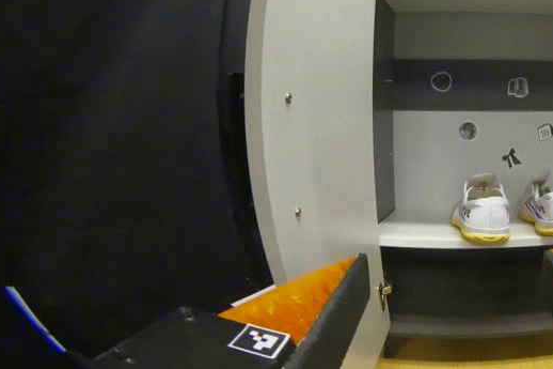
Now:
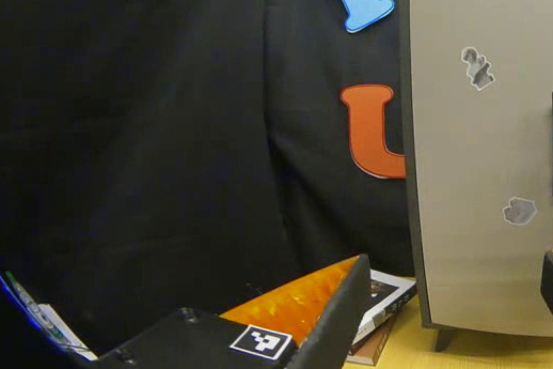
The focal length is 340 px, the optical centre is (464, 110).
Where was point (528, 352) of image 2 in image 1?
[483, 357]
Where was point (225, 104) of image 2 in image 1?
[180, 89]
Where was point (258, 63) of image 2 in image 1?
[216, 48]
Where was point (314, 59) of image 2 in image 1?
hidden
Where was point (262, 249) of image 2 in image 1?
[212, 243]
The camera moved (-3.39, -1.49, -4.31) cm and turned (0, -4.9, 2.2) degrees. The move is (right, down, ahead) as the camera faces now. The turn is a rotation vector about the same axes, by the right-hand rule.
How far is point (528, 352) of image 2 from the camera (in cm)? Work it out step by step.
In image 1: (483, 357)
Lens distortion: too large to triangulate
Depth by eye ≈ 47.0 cm
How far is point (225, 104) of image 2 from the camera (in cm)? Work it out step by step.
In image 1: (180, 89)
Lens distortion: too large to triangulate
Depth by eye ≈ 73.0 cm
